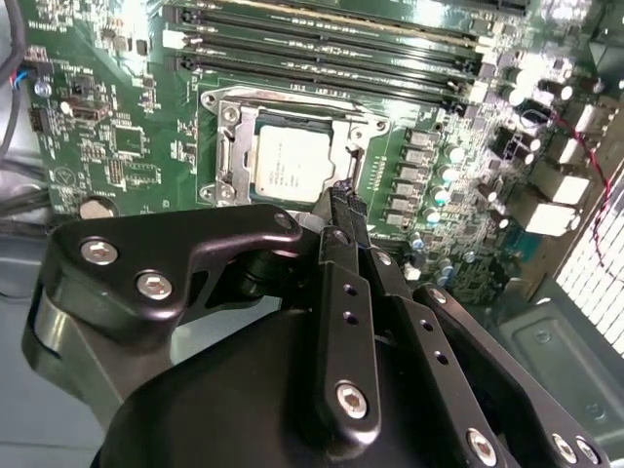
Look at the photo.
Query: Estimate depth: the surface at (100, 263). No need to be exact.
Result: About 7 centimetres.
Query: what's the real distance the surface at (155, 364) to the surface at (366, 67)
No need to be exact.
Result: I'd say 18 centimetres.
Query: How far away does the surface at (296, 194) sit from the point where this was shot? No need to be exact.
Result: Depth: 23 centimetres.
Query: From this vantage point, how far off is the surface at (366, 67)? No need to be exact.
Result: The surface at (366, 67) sits about 20 centimetres away.
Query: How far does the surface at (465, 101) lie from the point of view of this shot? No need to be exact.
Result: It's about 19 centimetres away.
